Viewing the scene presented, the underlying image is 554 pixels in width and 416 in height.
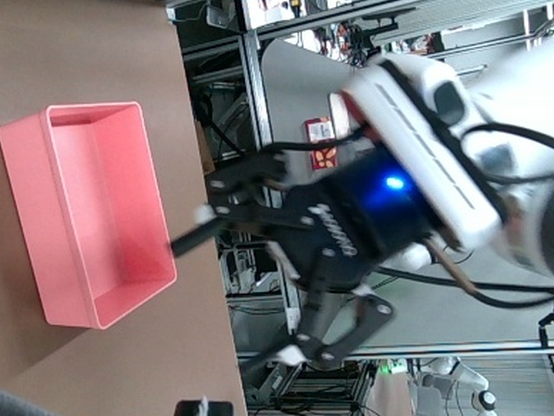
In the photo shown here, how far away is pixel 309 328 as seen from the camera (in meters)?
0.38

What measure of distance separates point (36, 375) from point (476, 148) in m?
0.70

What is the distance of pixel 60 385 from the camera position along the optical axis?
829 millimetres

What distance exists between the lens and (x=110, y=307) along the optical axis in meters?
0.87

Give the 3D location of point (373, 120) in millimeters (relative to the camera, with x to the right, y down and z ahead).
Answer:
(60, -55, 352)

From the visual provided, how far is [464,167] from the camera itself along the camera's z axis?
0.34 m

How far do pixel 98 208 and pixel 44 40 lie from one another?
11.74 inches

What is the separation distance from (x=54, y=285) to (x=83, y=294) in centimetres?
5.0

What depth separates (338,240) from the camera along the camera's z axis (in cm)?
36.1

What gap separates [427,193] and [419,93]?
0.06m

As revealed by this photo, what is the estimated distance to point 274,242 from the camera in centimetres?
37.4

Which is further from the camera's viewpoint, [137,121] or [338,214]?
[137,121]

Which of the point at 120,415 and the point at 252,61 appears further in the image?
the point at 252,61

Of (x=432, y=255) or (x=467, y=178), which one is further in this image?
(x=432, y=255)

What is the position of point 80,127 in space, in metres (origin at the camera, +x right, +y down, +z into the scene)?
(-0.344, -0.141, 0.947)

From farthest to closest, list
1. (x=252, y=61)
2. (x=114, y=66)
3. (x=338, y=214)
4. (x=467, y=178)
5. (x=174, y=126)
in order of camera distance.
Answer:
(x=252, y=61), (x=174, y=126), (x=114, y=66), (x=338, y=214), (x=467, y=178)

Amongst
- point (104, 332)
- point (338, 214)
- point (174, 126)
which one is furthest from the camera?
point (174, 126)

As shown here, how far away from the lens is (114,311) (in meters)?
0.86

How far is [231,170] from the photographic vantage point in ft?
1.31

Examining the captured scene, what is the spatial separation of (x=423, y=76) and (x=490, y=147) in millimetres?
61

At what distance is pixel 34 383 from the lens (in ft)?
2.55

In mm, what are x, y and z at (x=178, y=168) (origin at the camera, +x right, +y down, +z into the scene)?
(-235, -93, 1304)

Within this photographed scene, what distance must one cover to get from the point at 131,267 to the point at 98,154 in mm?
214
